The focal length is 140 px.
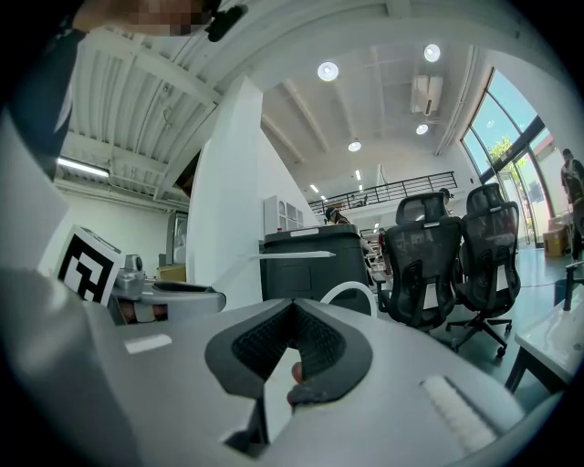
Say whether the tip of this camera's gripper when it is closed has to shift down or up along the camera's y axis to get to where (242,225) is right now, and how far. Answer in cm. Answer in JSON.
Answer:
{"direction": "up", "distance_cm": 7.6}

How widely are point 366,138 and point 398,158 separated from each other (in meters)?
1.620

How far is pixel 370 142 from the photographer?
193.30 inches

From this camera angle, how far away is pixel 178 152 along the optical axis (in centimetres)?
132.3

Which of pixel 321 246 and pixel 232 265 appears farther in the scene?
pixel 321 246

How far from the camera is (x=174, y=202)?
232.3cm

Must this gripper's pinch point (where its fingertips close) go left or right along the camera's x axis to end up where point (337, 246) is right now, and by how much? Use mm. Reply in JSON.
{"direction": "right", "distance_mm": 206}

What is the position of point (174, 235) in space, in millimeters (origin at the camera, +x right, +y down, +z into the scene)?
(-1661, 70, 1564)

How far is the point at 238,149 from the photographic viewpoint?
0.635 meters

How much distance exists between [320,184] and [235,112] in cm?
608.5

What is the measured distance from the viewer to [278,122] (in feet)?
14.713

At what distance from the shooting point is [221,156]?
0.557 m

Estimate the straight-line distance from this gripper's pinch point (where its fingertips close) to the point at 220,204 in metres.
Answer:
0.528

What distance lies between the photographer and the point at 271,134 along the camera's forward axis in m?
4.766

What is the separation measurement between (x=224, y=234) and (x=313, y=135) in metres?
6.272

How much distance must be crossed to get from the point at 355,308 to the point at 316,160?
6673 millimetres

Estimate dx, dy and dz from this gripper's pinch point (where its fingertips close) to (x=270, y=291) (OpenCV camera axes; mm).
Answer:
(-112, 258, 558)

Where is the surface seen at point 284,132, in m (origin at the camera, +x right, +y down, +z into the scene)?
(-0.393, -4.033, 4.939)

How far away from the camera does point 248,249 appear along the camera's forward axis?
2.017ft

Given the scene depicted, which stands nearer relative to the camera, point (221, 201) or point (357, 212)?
point (221, 201)

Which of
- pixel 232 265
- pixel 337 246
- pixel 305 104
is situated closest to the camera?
pixel 232 265

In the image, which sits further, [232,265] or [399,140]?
[399,140]

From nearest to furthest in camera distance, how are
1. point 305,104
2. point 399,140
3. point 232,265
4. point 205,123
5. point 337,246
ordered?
point 232,265
point 337,246
point 205,123
point 305,104
point 399,140

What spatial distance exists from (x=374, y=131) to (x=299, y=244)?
6511 mm

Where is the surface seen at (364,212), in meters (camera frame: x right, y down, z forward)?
(2.889, -0.727, 5.230)

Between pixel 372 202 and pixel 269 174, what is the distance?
451.4 centimetres

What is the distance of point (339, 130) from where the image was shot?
15.714ft
